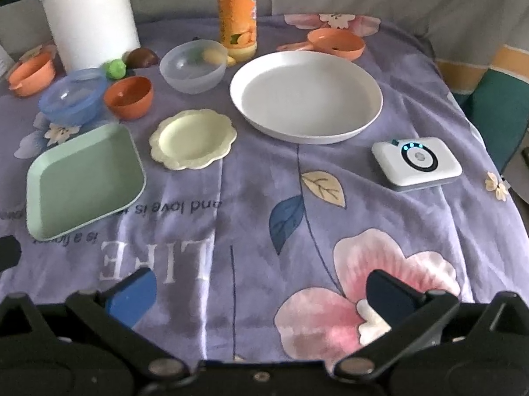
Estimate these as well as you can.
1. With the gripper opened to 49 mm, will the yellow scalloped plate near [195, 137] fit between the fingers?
No
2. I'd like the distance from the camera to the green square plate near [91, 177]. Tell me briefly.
That's 332 mm.
